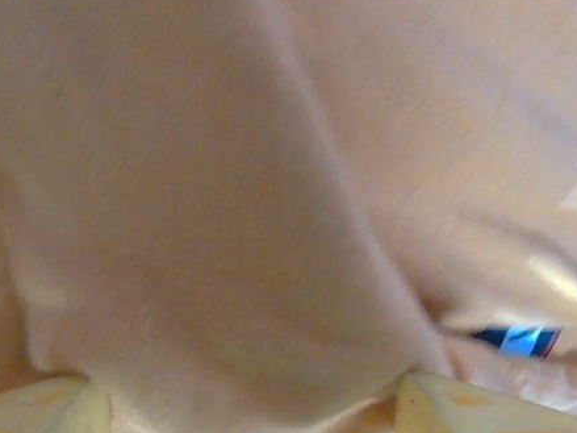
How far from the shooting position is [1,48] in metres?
0.080

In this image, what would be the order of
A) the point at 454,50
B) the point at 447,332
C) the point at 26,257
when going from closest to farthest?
the point at 26,257
the point at 454,50
the point at 447,332

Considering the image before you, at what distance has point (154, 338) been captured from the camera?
0.095 metres

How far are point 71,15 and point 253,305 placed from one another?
0.062 m

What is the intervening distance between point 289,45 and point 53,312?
0.068m

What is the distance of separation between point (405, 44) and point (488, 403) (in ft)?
0.263

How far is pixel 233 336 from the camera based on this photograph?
0.099m

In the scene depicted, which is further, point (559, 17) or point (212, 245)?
point (559, 17)

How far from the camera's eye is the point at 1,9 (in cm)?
7.9

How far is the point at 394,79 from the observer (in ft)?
0.406

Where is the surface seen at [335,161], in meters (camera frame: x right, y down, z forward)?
(0.009, -0.011, 0.104)

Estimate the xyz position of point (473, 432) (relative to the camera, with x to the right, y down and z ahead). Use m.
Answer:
(0.025, 0.029, 0.071)

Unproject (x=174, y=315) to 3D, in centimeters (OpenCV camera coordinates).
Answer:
(-2.2, 1.9, 9.7)

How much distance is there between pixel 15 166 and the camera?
3.38 inches

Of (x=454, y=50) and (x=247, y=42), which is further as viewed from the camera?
(x=454, y=50)

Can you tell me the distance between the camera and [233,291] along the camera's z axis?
99 mm

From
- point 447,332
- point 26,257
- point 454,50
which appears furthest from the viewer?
point 447,332

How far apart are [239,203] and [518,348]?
0.132 metres

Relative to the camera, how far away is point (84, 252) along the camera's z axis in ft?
0.303

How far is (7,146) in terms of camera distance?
0.276 ft

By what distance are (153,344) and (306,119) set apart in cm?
5.1

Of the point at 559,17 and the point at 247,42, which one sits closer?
the point at 247,42
